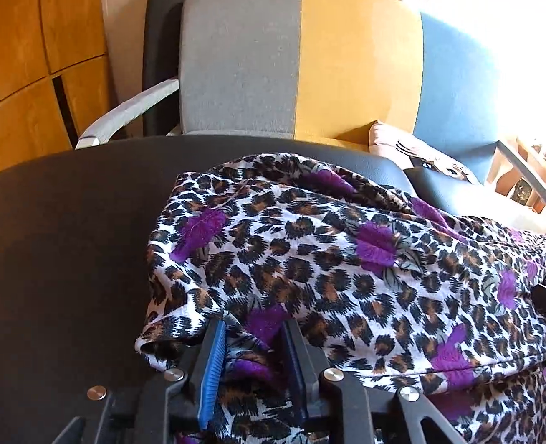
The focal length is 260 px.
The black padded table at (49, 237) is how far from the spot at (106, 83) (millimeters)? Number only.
1037

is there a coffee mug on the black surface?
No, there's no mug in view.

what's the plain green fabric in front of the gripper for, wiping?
The fabric in front of the gripper isn't plain green, it's a leopard print with purple flowers, and its use isn't clear from the photo.

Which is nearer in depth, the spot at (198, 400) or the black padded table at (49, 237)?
spot at (198, 400)

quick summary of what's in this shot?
A dark gripper is at a leopard-print cloth with purple flowers lying on a black padded surface, with a grey, yellow and blue seat back and wooden panels behind.

